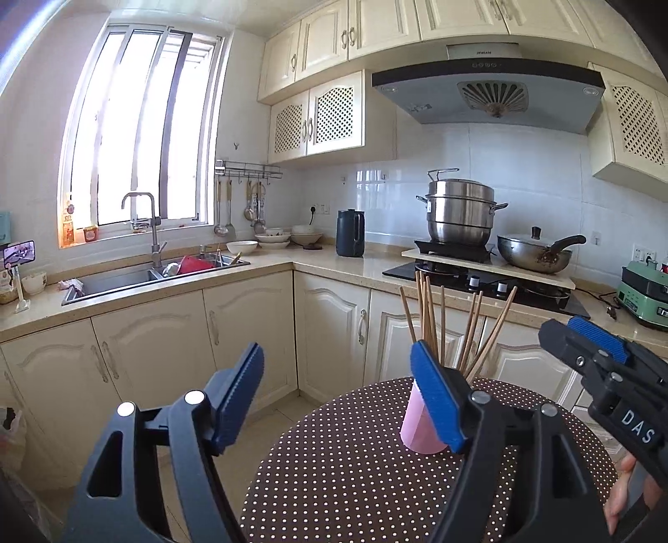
The camera sees point column 484, row 183 at a depth of one thousand thirty-five millimetres.
Between point column 163, row 149 and point column 423, row 226, the distance is one thousand five hundred thirty millimetres.
The depth of point column 294, row 62 is one thousand seventy-eight millimetres.
The distance between the lens and point column 163, row 149 is one thousand fifty-nine millimetres.
The estimated depth of point column 382, row 138 from the camera is one thousand one hundred sixty-five millimetres.
Measured from the camera, point column 423, row 226 is one thousand three hundred eight millimetres away.
